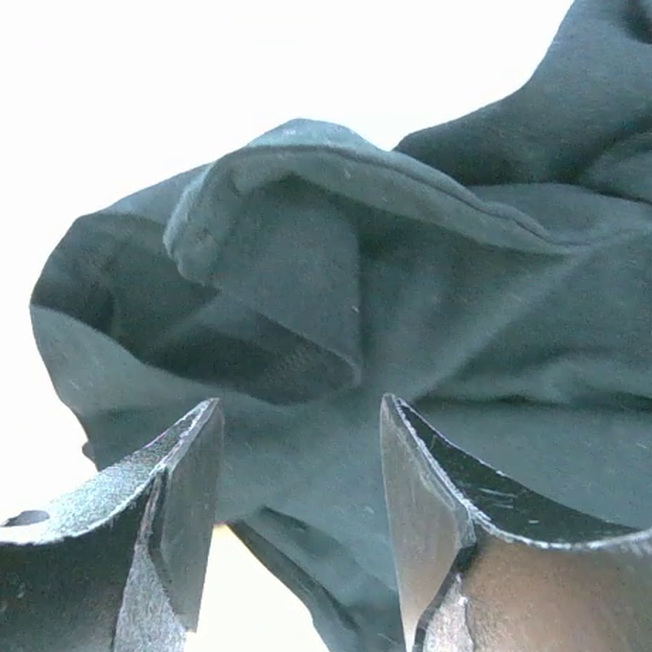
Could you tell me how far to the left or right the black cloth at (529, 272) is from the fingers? I'd say 0.063 m to the right.
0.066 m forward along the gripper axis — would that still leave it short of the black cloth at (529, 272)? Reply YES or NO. NO.
